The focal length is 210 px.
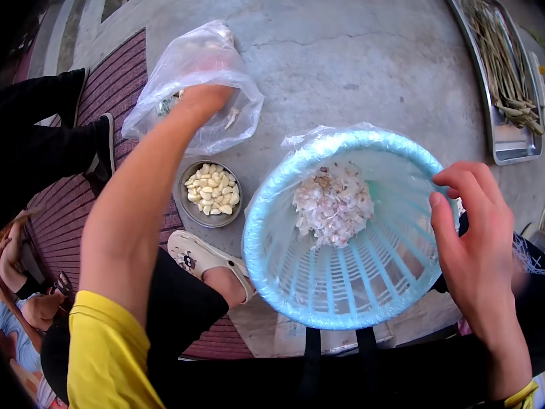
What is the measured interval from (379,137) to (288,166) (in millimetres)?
84

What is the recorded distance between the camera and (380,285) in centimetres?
26.8

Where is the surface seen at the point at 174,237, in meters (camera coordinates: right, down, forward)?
(-0.239, 0.078, 0.468)

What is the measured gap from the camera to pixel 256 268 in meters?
0.218

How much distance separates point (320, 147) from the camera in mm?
167

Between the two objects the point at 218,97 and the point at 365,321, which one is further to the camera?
the point at 218,97

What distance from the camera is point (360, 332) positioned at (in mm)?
295

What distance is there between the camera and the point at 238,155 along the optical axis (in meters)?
0.421

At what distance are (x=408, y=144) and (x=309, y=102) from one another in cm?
25.7

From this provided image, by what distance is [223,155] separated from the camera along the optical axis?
16.65 inches

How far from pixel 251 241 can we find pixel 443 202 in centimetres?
18.0

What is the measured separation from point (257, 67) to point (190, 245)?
407 mm

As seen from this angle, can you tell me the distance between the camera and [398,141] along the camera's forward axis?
155 mm

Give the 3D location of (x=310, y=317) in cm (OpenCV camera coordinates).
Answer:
(4.7, 14.7, 24.1)

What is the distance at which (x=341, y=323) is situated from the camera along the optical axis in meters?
0.238

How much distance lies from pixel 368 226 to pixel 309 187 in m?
0.152

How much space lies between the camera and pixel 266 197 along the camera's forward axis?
0.189 m

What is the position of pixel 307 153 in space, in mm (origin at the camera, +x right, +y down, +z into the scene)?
(28, -42, 166)

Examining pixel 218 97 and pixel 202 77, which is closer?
pixel 202 77

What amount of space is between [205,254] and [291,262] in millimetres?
237
